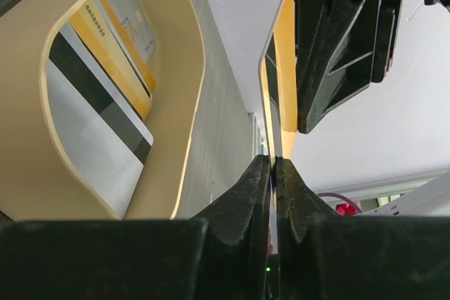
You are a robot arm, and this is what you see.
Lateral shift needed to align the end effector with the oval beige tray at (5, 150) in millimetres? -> 79 left
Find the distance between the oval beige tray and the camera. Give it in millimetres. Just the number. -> 104
